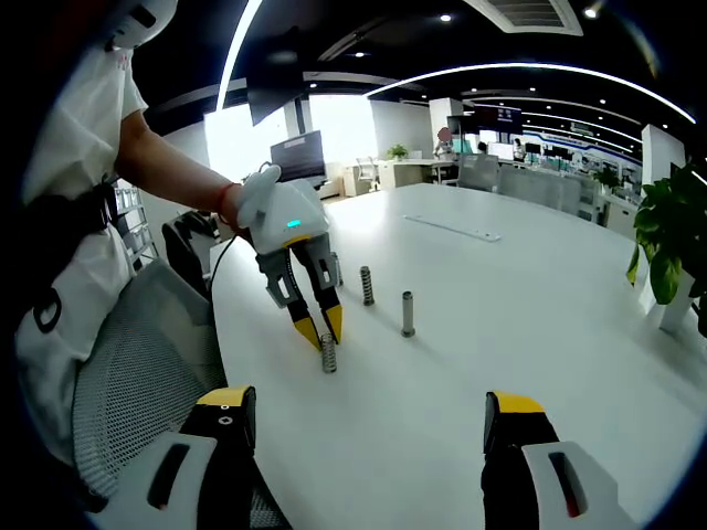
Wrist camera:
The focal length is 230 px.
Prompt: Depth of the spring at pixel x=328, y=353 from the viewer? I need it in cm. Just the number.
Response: 25.9

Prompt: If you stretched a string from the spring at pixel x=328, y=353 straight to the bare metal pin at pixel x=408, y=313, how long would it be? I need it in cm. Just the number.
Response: 10.3

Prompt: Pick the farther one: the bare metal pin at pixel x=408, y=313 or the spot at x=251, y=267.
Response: spot at x=251, y=267

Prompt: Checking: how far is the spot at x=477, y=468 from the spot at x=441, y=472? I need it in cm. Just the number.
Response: 3.1

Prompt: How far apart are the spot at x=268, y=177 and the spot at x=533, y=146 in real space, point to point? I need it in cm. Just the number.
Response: 570.1

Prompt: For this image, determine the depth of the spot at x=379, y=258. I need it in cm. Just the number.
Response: 47.1

